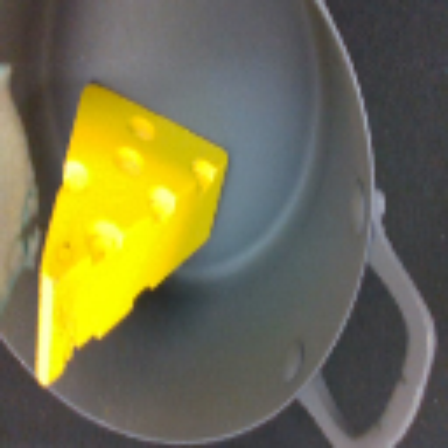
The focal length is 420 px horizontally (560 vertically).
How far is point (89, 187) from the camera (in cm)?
13.6
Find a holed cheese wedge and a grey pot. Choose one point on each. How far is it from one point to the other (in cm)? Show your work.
Holed cheese wedge: at (124, 229), depth ≈ 13.0 cm
Grey pot: at (306, 194), depth ≈ 16.4 cm
Offset in the image plane ≈ 6.3 cm
Depth offset = 16.4 − 13.0 = 3.4 cm
Total distance = √(offset in the image plane² + depth offset²) = √(6.3² + 3.4²) = 7.2 cm
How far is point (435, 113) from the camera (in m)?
0.170
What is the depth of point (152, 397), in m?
0.157
